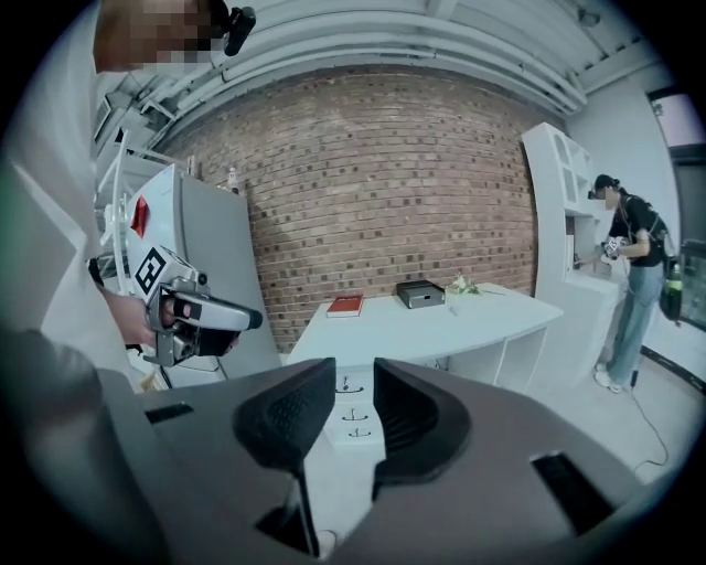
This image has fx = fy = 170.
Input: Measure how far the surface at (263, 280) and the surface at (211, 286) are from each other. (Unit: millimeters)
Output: 472mm
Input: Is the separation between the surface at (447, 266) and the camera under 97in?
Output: yes
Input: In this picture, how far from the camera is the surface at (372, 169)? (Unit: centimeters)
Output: 90.9cm
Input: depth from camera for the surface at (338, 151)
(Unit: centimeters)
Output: 88.8cm
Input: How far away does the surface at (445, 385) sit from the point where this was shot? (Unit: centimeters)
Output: 6.5cm
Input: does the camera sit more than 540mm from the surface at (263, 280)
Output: yes
